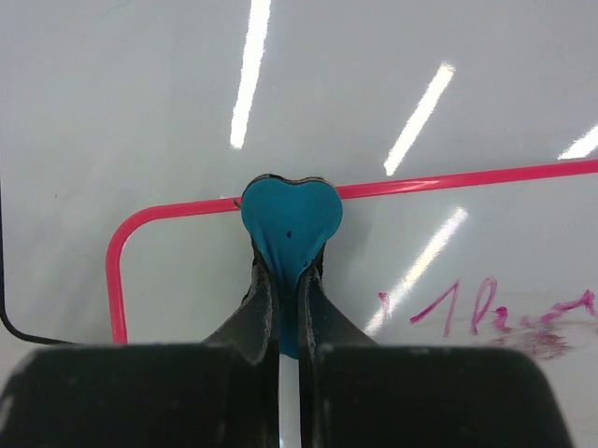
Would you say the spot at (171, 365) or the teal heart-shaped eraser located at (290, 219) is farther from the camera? teal heart-shaped eraser located at (290, 219)
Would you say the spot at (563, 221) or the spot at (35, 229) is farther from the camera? spot at (35, 229)
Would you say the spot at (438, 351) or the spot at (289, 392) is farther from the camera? spot at (289, 392)
